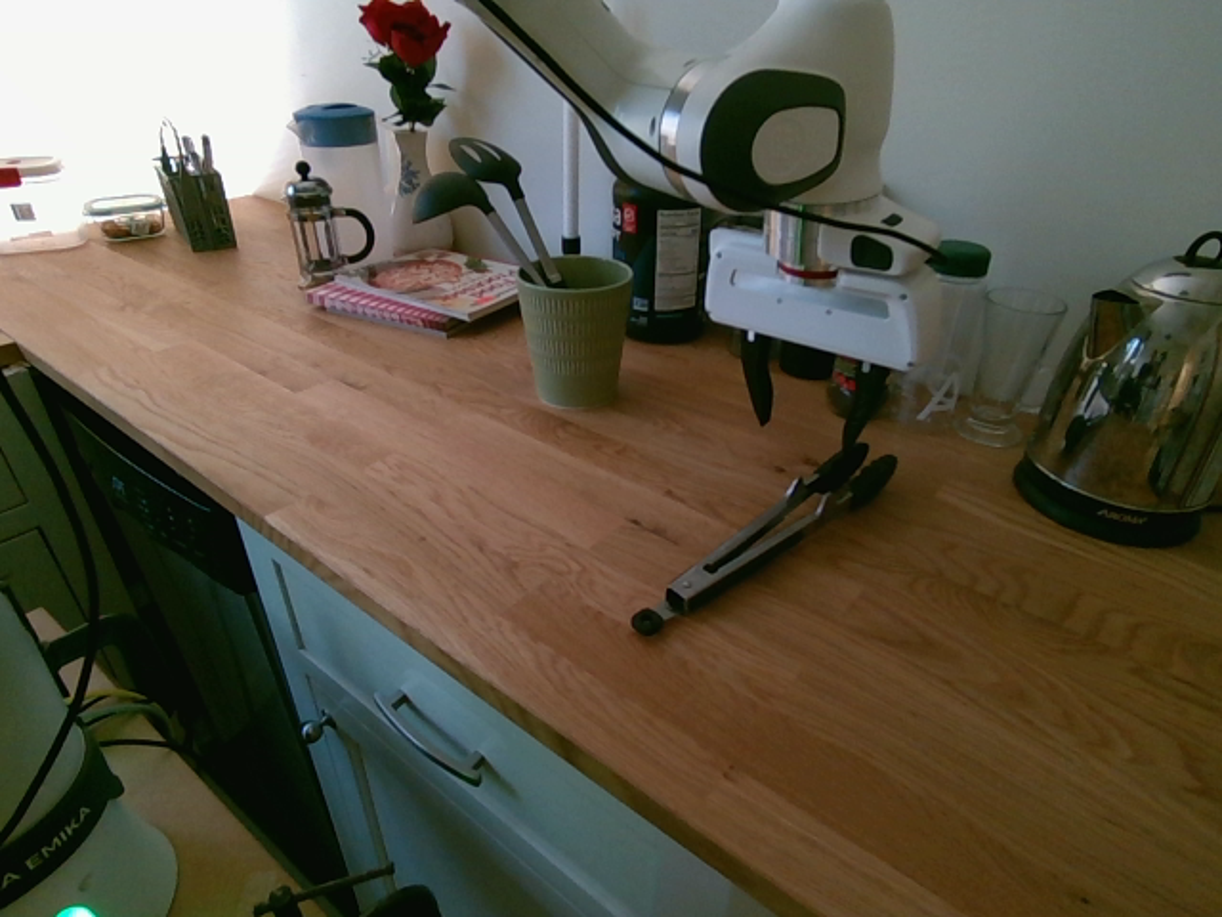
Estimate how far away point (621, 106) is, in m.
0.533
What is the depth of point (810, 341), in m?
0.619
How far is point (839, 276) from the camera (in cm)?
56.5
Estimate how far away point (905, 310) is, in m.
0.545
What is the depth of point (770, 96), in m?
0.455
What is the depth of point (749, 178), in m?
0.474
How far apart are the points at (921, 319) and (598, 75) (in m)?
0.287
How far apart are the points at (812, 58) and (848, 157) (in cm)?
7.4
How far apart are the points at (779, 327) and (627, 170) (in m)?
0.182
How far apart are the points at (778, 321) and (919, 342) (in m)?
0.121
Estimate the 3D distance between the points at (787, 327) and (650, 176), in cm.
17.6
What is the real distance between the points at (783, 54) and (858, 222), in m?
0.129
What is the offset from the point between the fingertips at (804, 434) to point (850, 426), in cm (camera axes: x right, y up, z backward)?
2.6, 0.5, 5.1
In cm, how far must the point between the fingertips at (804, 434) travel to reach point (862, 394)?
8.4
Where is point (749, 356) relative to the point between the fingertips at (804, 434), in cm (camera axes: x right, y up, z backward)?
-5.3, 7.0, 1.1
